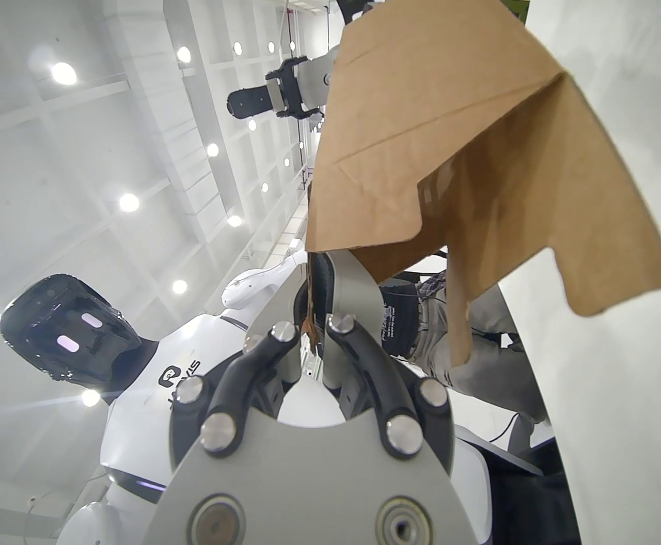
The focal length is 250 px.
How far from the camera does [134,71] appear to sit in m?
3.127

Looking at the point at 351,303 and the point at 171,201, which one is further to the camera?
the point at 171,201

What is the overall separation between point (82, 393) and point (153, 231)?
242.5 cm

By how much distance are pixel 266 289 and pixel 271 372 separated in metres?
0.490

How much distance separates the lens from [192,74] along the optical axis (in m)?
3.830

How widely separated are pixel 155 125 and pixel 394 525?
15.684ft

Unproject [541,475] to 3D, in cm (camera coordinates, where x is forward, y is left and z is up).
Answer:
(53.9, -55.4, -51.4)

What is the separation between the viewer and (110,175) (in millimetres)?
3293

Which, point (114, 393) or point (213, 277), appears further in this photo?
point (213, 277)

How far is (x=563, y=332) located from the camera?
0.272m

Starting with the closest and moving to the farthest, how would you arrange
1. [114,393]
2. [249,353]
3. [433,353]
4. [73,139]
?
[249,353] → [114,393] → [433,353] → [73,139]

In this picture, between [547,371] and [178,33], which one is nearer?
[547,371]

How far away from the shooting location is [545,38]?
29.6cm

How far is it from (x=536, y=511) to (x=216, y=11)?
647.1 cm

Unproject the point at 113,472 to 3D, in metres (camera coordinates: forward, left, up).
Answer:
(0.332, 0.300, -0.298)

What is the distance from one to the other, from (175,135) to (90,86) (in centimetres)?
115.9

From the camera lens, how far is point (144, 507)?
331 millimetres

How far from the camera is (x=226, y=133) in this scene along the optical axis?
15.271ft

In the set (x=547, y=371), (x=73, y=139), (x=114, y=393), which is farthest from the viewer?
(x=73, y=139)

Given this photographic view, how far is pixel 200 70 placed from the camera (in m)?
3.805

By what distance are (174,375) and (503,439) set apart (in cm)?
94.4

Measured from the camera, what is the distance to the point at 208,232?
4618 mm

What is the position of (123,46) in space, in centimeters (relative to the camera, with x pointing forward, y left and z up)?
(296.4, 262.4, 299.0)
